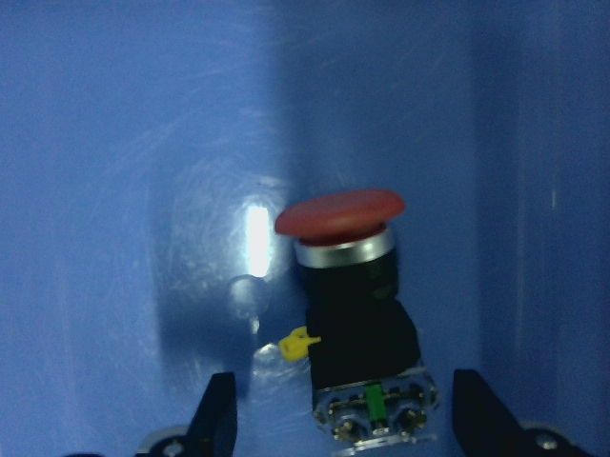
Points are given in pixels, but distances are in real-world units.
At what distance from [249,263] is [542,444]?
97mm

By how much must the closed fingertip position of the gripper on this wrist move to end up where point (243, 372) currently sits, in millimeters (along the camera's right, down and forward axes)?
(-35, -7, -5)

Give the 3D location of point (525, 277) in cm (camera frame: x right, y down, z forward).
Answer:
(7.4, 1.7, 15.1)

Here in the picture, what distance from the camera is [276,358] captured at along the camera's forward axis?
0.155 meters

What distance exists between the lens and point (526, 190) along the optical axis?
0.481 ft

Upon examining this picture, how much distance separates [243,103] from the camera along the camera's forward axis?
143 mm

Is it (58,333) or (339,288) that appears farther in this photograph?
(58,333)

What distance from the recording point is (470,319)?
0.152 metres

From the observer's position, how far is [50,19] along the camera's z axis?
0.138m

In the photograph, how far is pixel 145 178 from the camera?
14.6 centimetres

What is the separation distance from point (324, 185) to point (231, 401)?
0.073 meters

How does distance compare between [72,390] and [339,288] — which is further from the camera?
[72,390]

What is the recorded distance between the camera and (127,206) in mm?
147

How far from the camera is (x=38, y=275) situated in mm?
150

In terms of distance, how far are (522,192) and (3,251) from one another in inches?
6.89

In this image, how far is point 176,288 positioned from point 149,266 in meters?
0.012

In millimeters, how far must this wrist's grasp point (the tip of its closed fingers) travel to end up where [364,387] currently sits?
36

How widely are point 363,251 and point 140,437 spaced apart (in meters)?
0.107

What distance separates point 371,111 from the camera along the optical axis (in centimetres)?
14.3

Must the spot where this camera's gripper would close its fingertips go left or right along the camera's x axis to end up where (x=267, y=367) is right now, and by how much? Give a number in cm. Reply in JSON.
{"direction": "left", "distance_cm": 2.7}

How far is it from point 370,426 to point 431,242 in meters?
0.061

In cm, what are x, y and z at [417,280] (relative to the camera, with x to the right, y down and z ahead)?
(3.7, 1.8, 15.0)

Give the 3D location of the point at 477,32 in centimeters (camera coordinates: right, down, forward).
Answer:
(5.3, -6.2, 13.9)
